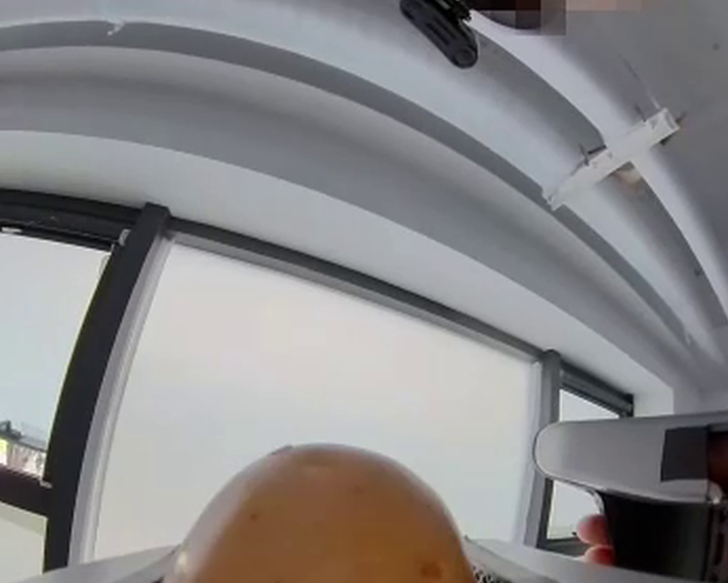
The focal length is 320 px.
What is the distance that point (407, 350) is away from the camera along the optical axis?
111.7 cm

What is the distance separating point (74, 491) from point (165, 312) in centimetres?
54.8

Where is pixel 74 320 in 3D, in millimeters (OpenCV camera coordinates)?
(-865, 30, 747)

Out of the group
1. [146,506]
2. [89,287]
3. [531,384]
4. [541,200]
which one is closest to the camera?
[146,506]

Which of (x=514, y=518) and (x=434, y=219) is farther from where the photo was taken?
(x=514, y=518)

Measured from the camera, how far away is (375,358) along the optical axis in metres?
1.052

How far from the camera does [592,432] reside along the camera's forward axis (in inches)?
4.48

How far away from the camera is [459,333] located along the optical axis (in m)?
1.237

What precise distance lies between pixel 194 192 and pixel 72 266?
0.484m

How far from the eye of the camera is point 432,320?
1.183 metres

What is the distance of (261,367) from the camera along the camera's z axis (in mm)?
884

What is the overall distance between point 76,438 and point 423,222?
3.453 ft

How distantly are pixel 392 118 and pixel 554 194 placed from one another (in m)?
0.497

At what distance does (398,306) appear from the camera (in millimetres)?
1137

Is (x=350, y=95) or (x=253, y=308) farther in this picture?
(x=253, y=308)

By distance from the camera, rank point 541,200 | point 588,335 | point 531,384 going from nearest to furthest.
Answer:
point 541,200
point 588,335
point 531,384

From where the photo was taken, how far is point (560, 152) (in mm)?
798

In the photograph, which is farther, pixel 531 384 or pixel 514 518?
pixel 531 384

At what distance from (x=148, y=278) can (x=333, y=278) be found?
562 mm

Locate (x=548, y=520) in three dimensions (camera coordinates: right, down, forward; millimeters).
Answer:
(806, 881, 1003)

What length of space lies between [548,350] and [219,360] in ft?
4.367

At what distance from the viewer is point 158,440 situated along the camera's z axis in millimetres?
679

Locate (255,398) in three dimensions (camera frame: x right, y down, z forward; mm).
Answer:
(-312, 299, 838)
